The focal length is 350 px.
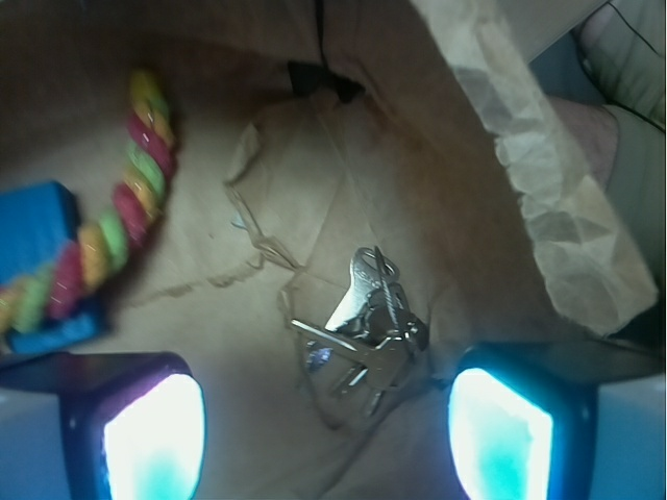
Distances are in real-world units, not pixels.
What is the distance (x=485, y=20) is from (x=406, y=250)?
0.115 meters

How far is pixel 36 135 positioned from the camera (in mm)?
130

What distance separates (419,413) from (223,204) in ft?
0.401

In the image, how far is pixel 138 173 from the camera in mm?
129

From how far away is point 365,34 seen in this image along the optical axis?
88 mm

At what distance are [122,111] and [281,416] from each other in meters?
0.144

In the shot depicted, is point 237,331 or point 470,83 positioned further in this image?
point 237,331

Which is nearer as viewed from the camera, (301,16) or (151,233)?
(301,16)

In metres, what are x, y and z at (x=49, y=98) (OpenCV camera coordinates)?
(-0.105, -0.061, 0.125)

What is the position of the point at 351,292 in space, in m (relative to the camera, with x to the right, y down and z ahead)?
(0.016, 0.017, 0.156)

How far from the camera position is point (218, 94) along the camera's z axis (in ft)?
0.495

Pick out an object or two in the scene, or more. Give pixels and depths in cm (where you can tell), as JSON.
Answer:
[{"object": "multicoloured braided rope", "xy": [108, 234]}, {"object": "silver keys", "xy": [365, 327], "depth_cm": 15.1}, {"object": "blue box", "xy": [31, 234], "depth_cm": 11.6}]

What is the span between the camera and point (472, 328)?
141 millimetres

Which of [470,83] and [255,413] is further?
[255,413]

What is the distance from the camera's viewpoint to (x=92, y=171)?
13.7 cm

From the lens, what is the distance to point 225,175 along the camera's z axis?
0.497 ft

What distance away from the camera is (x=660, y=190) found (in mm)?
265

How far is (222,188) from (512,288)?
122mm
